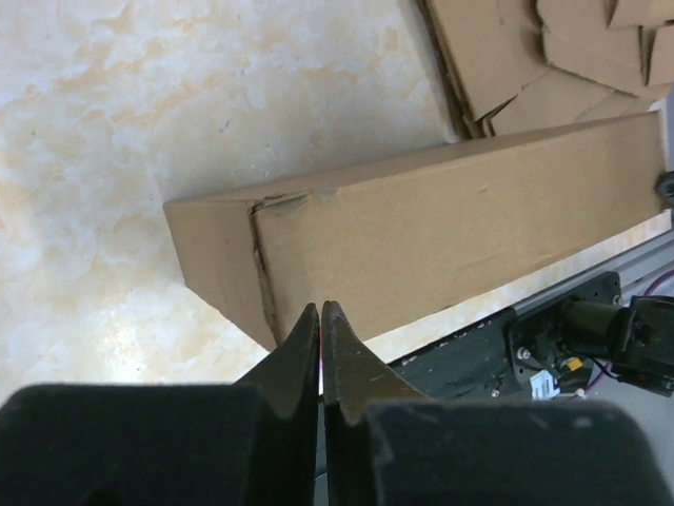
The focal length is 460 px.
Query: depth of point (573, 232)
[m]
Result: 0.235 metres.
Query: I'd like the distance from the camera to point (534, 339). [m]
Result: 0.500 metres.
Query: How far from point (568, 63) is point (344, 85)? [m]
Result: 0.234 metres.
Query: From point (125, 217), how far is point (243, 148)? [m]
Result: 0.096 metres.
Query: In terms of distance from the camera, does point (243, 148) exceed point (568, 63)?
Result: No.
